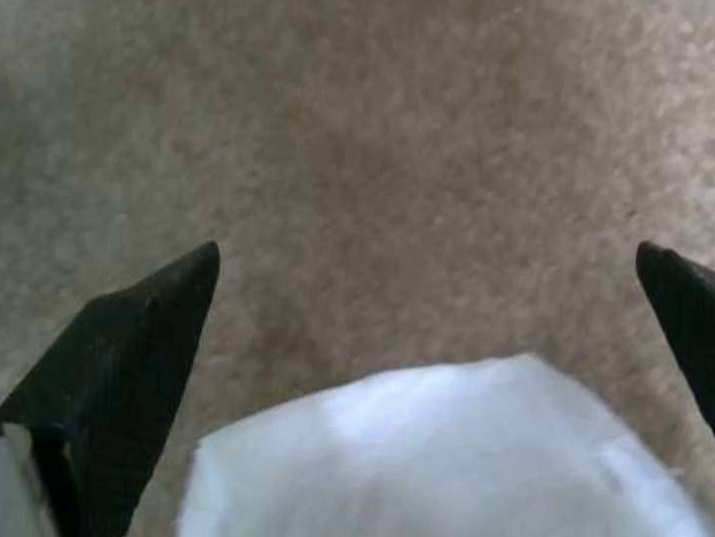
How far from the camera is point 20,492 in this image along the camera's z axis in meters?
0.065

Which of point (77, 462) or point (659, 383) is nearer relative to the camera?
point (77, 462)

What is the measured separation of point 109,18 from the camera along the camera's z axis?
6.85 inches

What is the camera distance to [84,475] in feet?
0.246

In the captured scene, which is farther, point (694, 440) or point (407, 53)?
point (407, 53)

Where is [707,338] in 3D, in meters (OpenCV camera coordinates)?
(0.070, 0.011, 0.093)

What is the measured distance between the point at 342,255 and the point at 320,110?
4.4 centimetres

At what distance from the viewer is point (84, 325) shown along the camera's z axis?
0.287ft

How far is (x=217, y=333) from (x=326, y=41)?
0.092 metres

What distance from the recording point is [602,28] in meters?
0.193

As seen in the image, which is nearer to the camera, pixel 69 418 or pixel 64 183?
pixel 69 418

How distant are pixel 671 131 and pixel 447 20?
9.3cm

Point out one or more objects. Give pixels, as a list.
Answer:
- white tissue (443,464)

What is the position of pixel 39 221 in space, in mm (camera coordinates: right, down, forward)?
(-96, -11, 150)

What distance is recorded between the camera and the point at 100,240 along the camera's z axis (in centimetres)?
15.0

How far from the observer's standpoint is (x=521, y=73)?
18.2 centimetres

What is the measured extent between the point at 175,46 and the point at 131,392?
119 millimetres

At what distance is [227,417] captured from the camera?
0.135 metres
